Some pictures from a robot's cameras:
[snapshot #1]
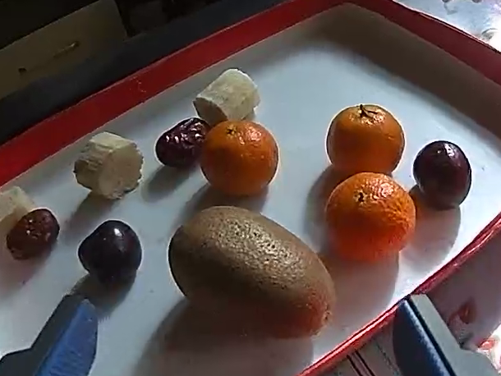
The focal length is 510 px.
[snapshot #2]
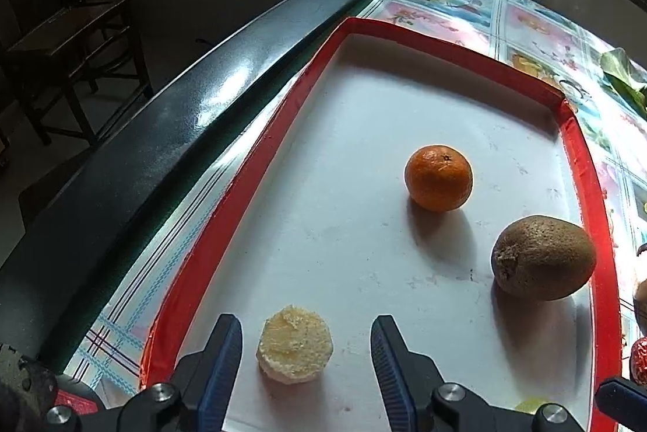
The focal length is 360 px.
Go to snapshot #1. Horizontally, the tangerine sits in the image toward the right.
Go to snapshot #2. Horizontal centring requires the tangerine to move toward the left.
